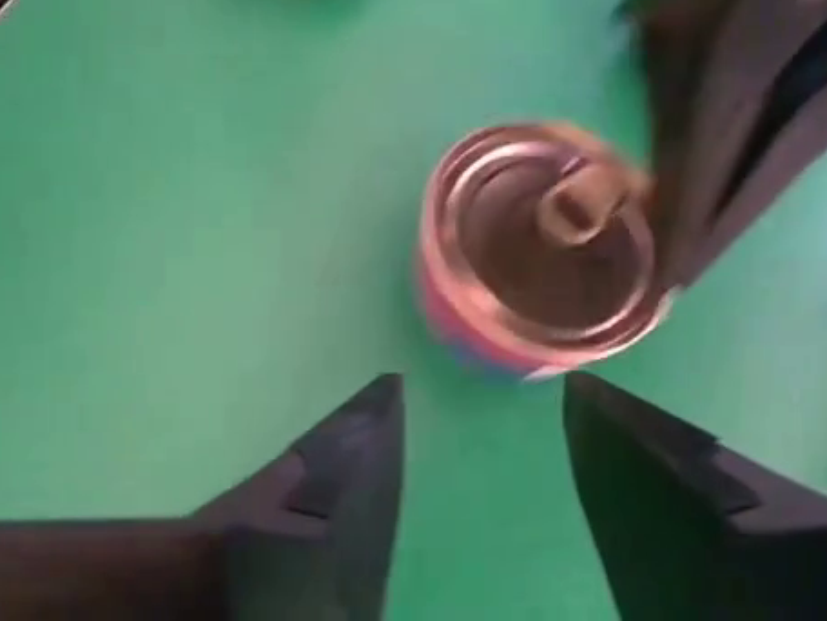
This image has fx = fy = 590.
distance, fingertips to the silver-lidded tin near (541, 304) (cm): 5.7
